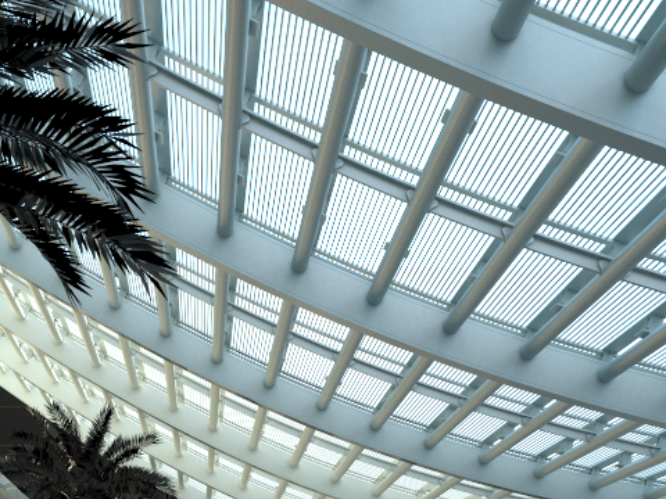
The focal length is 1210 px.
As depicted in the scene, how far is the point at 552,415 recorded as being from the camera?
53.6ft

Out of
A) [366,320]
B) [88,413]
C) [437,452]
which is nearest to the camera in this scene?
[366,320]

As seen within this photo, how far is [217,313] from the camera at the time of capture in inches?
692

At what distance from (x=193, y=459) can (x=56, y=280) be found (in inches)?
488

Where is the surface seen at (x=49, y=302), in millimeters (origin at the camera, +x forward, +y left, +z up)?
(23514, 5442, -986)

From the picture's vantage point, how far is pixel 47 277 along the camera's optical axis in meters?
20.4

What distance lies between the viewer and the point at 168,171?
14708 millimetres

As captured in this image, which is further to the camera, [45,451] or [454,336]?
[45,451]

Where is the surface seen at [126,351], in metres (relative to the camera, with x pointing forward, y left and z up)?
(23.01, 3.89, -1.87)

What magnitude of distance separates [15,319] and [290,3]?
1891cm

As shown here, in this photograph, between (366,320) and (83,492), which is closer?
(366,320)

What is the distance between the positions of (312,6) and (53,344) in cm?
1878

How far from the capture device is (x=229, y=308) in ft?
57.5

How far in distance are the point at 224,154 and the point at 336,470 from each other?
536 inches

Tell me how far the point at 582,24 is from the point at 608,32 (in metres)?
0.19

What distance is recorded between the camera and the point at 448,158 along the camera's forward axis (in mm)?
10567

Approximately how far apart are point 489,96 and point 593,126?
731 millimetres

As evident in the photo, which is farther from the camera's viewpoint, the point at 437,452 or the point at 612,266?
the point at 437,452

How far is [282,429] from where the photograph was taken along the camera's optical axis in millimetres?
23206

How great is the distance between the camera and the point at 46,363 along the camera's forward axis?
3007 centimetres

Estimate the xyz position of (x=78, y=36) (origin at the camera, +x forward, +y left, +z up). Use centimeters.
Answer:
(896, 177, 143)

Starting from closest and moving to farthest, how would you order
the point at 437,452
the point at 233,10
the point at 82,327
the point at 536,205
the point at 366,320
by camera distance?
the point at 233,10 → the point at 536,205 → the point at 366,320 → the point at 437,452 → the point at 82,327

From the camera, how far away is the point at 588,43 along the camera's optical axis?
8834 millimetres
